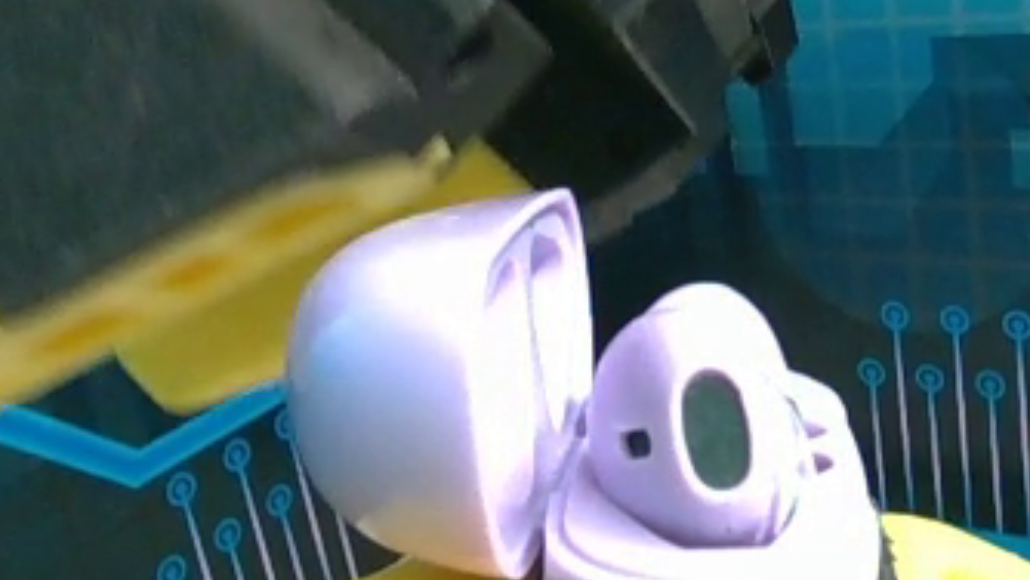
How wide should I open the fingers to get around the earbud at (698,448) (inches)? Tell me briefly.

About 0.5 in, judging by the image.

